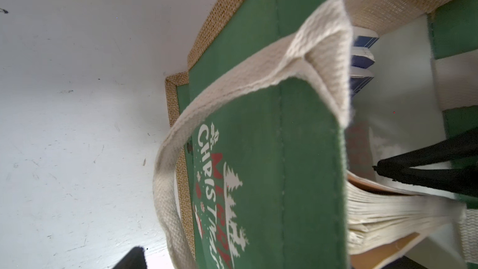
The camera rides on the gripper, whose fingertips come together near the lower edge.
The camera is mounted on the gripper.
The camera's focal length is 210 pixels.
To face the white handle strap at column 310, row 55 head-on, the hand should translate 0.026 m to the right and 0.080 m up.
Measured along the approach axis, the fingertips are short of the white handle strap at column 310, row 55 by 0.009 m.
